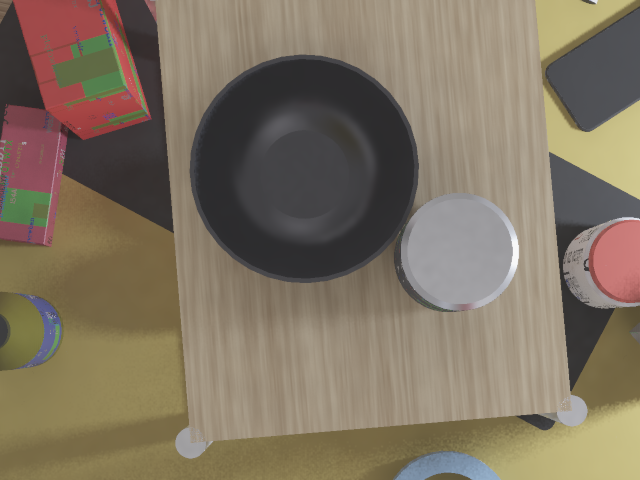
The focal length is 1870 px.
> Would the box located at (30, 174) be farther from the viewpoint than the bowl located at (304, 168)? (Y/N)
Y.
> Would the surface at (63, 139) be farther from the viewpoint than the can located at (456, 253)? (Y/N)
Y.
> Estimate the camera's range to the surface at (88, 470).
~5.3 ft.
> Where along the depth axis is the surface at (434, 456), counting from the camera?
~5.2 ft.
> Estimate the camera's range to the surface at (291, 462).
~5.3 ft.
